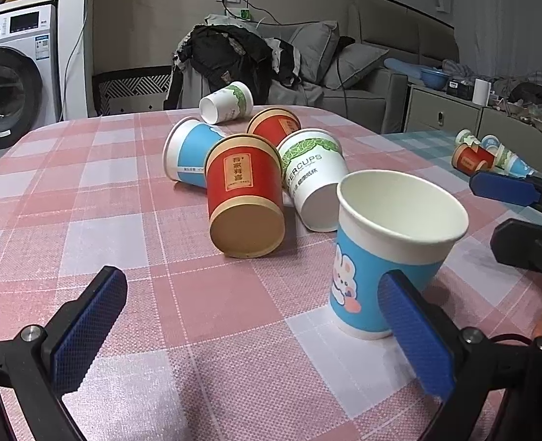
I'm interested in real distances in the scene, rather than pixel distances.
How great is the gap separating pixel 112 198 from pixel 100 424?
25.6 centimetres

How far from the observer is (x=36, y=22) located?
0.901 meters

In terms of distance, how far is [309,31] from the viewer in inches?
70.19

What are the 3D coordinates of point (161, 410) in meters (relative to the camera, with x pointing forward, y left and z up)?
(0.132, 0.056, -0.105)

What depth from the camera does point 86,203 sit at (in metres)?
0.302

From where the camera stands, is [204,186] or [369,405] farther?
[204,186]

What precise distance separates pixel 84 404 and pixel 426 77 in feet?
6.870

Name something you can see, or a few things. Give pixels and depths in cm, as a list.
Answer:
- table [74, 218]: 27.6 cm

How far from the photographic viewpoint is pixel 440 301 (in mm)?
223

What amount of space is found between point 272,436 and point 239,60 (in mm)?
1431

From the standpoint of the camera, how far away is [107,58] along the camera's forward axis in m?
1.546

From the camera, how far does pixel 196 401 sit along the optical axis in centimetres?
14.2

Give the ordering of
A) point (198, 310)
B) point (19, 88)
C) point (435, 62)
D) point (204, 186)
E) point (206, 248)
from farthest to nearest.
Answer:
point (435, 62), point (19, 88), point (204, 186), point (206, 248), point (198, 310)

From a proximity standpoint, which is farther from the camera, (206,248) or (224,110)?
(224,110)

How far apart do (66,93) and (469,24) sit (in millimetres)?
4091

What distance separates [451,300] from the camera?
0.735 feet

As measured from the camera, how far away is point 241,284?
225mm

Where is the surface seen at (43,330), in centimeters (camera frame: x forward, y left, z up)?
(6.2, 6.2, -3.3)
